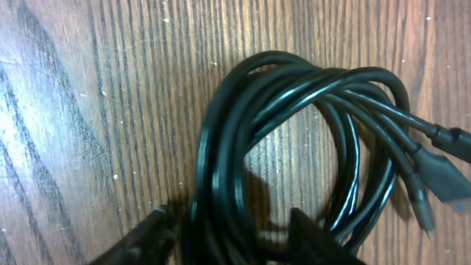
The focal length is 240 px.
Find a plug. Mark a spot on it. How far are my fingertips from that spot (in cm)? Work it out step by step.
Where the fingertips would meet: at (233, 218), depth ≈ 9.5 cm
Plug: at (450, 139), depth ≈ 10.5 cm
Forward = object depth - fingertip depth = 10.5 - 9.5 = 1.0 cm
Right of the fingertips ≈ 9.7 cm
Down from the fingertips ≈ -3.1 cm
Distance = sqrt(forward^2 + right^2 + down^2) = sqrt(1.0^2 + 9.7^2 + (-3.1)^2) = 10.2 cm
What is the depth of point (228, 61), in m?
0.099
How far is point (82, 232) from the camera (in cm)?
9.3
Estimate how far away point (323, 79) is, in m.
0.093
